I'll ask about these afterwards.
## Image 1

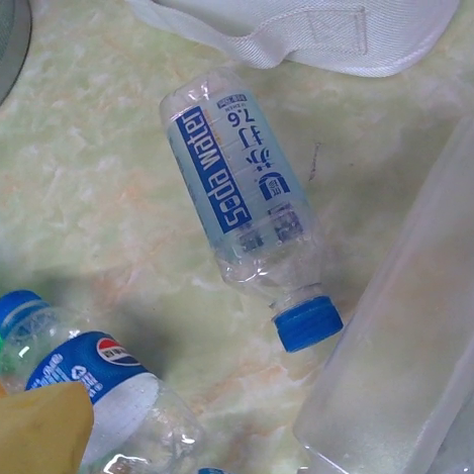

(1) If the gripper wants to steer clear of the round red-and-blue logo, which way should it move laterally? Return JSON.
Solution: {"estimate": "right"}
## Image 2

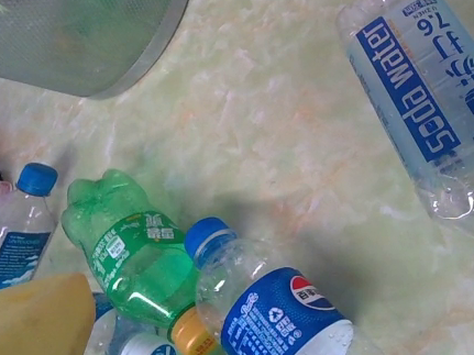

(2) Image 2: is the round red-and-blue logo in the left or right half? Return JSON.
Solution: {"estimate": "right"}
